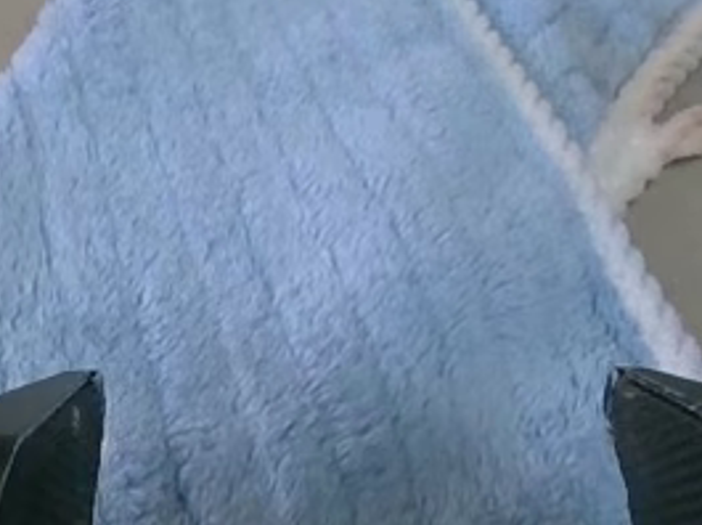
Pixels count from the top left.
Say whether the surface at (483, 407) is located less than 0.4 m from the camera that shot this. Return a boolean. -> true
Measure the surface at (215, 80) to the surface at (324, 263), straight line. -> approximately 55 mm
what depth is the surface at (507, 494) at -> approximately 147 mm
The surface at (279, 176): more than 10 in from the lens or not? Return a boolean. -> false
